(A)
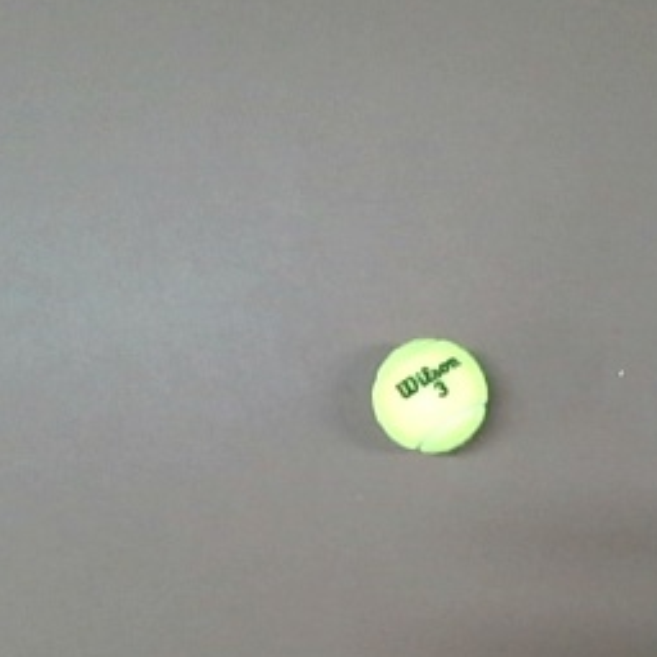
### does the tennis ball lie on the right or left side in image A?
right

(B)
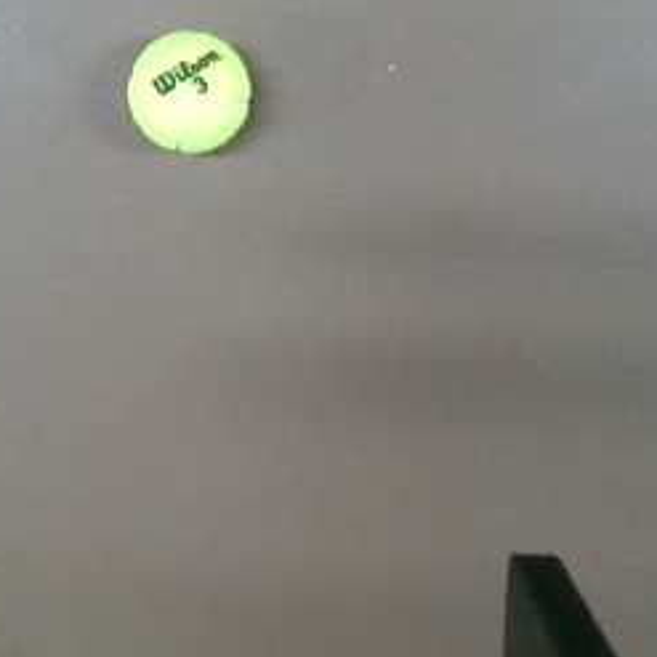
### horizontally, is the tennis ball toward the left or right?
left

